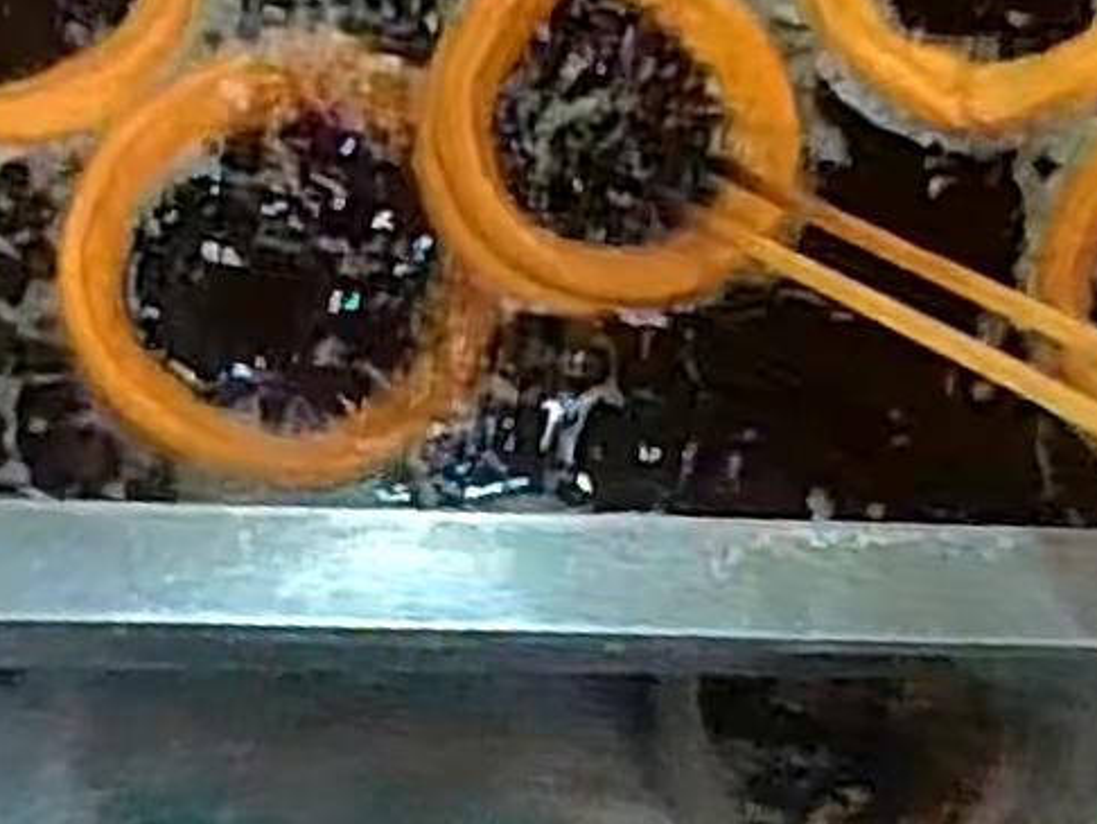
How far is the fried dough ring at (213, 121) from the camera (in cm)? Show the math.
Edges: (281, 43), (281, 491)
Physical span ≈ 16.9 cm
Apparent span = 491 - 43 = 448 px
Focal length ≈ 1640 px
Depth = focal length × physical span / apparent span = 1640 × 16.9 / 448 = 61.9 cm
